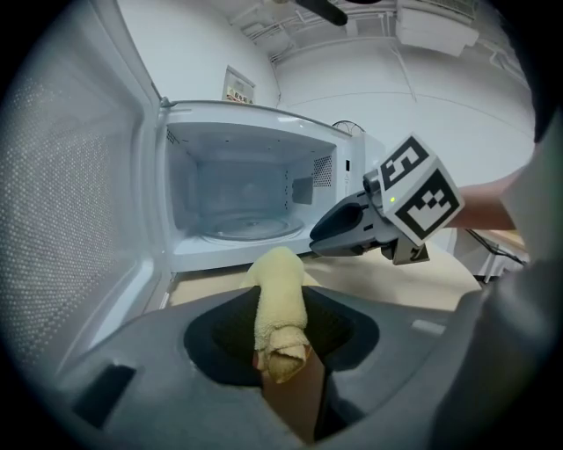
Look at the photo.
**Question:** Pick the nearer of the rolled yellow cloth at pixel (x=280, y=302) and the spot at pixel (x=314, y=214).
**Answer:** The rolled yellow cloth at pixel (x=280, y=302)

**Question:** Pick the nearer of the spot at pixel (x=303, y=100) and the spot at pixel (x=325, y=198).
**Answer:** The spot at pixel (x=325, y=198)

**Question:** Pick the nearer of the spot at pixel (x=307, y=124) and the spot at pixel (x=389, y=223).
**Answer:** The spot at pixel (x=389, y=223)

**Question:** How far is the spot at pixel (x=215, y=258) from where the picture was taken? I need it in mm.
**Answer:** About 182 millimeters

